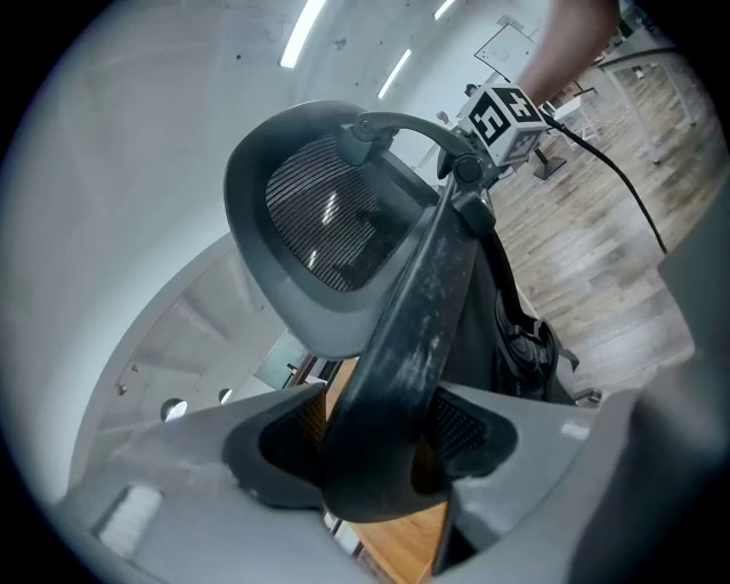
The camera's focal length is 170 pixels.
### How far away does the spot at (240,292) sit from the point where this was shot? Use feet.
About 13.4 feet.

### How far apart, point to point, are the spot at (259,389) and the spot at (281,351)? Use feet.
approx 4.9 feet

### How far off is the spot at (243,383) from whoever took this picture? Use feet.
About 15.1 feet from the camera.

